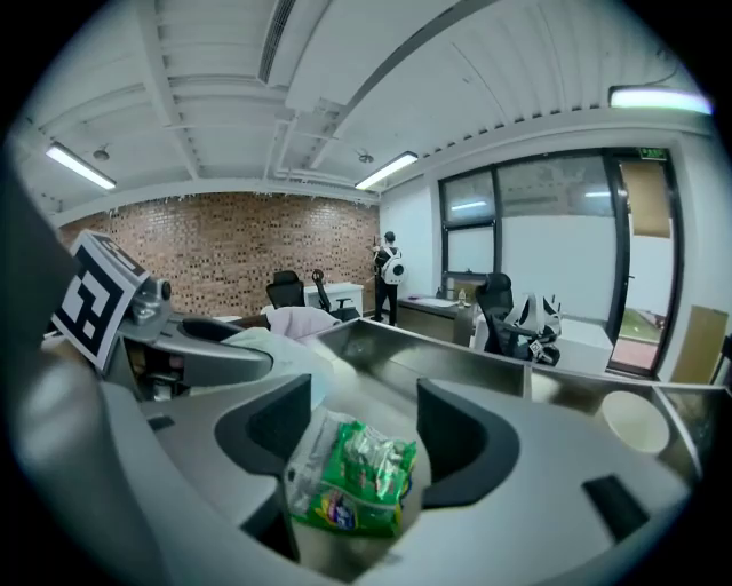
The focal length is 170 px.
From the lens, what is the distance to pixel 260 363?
0.426ft

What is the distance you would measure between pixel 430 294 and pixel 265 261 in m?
2.869

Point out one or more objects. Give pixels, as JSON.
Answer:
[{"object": "green snack packet", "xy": [352, 475]}]

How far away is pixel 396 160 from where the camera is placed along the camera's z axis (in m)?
1.837

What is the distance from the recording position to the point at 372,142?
6.649 ft

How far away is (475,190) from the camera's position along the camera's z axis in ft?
7.370

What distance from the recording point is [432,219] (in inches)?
103.80

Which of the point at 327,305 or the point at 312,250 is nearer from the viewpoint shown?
the point at 327,305

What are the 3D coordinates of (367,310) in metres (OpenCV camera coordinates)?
(0.052, 0.391, 3.713)

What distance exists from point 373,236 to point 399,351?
362.1 cm

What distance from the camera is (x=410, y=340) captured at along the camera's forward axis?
0.305 meters

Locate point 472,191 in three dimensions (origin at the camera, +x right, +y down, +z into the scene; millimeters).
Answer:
(1721, -1616, 2280)

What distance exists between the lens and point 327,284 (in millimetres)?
3289

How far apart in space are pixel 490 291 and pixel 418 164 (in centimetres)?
251.3

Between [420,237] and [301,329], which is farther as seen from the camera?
[420,237]

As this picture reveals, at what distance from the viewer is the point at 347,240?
11.118ft

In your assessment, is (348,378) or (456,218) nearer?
(348,378)

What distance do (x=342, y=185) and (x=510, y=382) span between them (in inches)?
144.91
